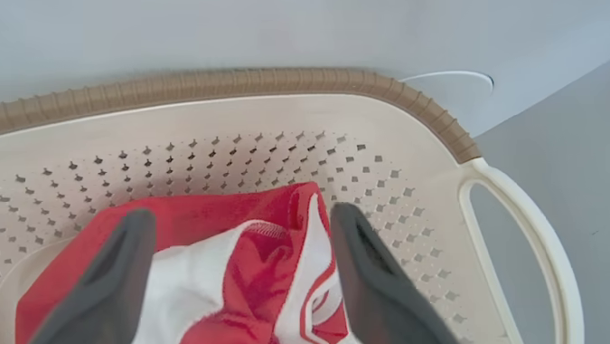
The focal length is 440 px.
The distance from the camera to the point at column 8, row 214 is 20.0 cm.
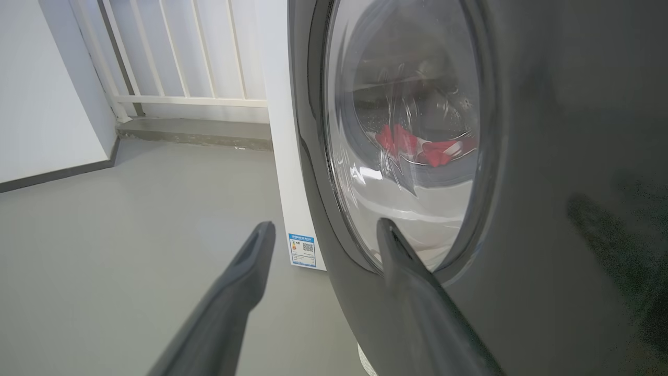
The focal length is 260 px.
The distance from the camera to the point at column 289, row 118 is 43.1 cm.
